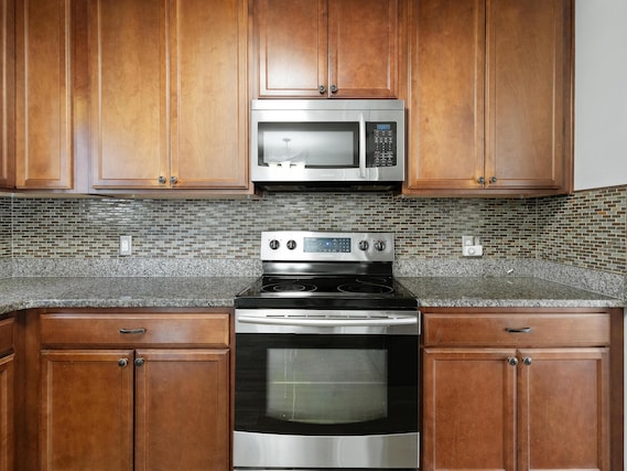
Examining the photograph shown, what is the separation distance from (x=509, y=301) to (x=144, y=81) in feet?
6.09

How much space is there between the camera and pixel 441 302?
1.58m

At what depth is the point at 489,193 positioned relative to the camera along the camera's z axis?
190cm

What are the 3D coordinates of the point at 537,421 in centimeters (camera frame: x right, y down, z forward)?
(89, 74, 156)

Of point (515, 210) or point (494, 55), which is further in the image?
point (515, 210)

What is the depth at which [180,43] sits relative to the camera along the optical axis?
6.14ft

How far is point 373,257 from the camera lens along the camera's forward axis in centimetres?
216

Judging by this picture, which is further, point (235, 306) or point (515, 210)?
point (515, 210)

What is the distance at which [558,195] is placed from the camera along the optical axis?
1.98m

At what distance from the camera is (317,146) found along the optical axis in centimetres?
184

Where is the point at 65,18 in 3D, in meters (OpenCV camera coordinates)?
(-1.12, -0.99, 1.87)

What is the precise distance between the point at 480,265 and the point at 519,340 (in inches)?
26.6

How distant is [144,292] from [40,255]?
0.93 m

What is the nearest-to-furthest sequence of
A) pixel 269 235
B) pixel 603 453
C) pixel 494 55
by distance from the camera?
pixel 603 453
pixel 494 55
pixel 269 235

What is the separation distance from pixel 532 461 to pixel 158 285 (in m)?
1.77

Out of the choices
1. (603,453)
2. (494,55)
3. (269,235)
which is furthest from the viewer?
(269,235)

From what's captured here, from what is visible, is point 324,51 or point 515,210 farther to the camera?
point 515,210

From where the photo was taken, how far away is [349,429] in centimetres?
160

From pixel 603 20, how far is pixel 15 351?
2.73 m

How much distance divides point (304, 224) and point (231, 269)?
1.53ft

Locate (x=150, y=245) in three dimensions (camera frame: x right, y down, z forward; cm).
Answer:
(-89, 5, 223)

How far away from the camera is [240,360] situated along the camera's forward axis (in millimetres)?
1609

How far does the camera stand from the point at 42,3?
1.87 m
